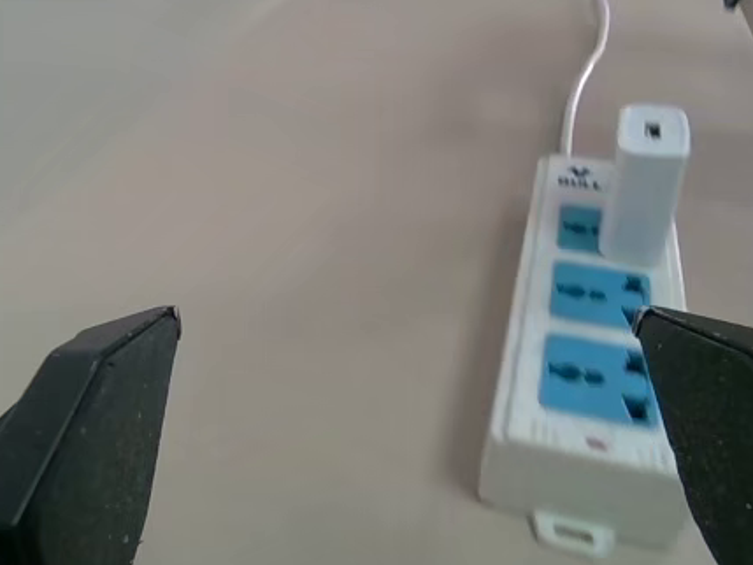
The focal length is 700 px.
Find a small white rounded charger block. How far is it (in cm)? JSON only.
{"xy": [653, 135], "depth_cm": 22.6}
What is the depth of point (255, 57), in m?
0.49
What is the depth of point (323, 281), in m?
0.30
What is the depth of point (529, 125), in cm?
40.7
